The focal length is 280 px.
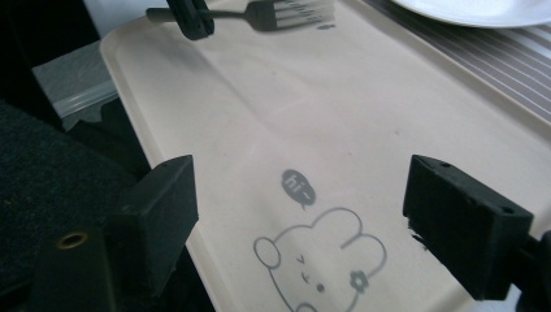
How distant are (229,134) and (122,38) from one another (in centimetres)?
18.7

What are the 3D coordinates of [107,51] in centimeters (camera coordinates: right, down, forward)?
(-17.5, -10.9, 29.3)

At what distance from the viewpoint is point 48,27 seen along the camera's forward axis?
1045 millimetres

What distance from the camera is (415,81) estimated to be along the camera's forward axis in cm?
25.4

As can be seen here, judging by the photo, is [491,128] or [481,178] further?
[491,128]

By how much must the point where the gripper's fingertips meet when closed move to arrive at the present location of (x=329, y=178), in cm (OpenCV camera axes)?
(3.1, 1.1, 9.7)

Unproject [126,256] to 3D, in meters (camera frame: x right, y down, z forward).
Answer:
(-0.035, 0.024, 0.067)

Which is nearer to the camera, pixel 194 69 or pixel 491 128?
pixel 491 128

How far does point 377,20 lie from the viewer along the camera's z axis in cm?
30.0

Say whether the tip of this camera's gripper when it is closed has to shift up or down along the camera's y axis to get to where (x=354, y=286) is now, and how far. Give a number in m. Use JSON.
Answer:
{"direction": "down", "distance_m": 0.073}

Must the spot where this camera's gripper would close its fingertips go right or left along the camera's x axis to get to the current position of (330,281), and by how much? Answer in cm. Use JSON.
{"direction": "right", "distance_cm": 2.5}

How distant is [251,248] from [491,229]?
0.470 feet

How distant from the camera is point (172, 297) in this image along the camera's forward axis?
0.19 metres

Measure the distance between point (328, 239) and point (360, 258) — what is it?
0.02 m

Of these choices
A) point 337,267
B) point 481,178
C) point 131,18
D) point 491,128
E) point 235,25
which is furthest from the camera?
point 131,18

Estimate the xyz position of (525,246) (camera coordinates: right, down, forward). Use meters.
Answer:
(0.060, 0.022, 0.067)

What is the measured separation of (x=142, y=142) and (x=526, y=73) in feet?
1.12

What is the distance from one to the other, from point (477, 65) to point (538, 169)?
11.4 centimetres

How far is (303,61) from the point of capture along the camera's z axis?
0.908 feet

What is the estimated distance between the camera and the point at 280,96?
0.835 ft

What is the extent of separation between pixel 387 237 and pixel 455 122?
0.12 metres

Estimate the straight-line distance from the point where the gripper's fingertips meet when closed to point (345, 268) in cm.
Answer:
9.7

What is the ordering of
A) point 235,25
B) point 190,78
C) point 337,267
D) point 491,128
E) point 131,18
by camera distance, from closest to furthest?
point 337,267, point 491,128, point 190,78, point 235,25, point 131,18

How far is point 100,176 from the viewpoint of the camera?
23.4cm

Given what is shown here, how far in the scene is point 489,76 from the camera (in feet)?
0.84

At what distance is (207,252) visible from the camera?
0.607 ft
